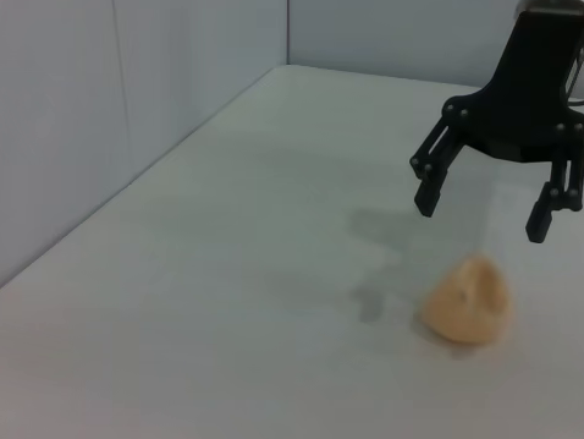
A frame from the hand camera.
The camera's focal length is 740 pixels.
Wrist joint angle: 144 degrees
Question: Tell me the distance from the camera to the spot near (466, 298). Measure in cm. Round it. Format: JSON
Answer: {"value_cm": 48}

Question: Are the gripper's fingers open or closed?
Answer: They are open.

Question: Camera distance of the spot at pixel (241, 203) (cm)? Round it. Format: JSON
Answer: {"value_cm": 67}

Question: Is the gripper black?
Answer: Yes, it is black.

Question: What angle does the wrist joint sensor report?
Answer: 144 degrees

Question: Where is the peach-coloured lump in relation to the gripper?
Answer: The peach-coloured lump is below the gripper, on the pale surface.

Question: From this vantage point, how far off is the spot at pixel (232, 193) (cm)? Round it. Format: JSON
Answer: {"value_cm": 68}

